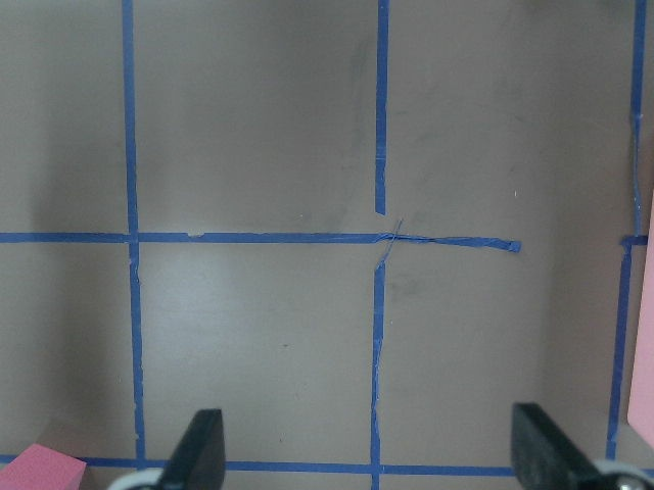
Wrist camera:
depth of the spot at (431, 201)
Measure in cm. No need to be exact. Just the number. 45
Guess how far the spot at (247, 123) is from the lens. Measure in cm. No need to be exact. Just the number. 45
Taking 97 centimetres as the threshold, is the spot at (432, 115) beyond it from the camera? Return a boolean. False
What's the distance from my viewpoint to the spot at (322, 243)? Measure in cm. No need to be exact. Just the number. 46
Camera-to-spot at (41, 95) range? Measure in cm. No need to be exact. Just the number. 45
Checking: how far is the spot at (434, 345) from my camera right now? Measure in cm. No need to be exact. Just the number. 47
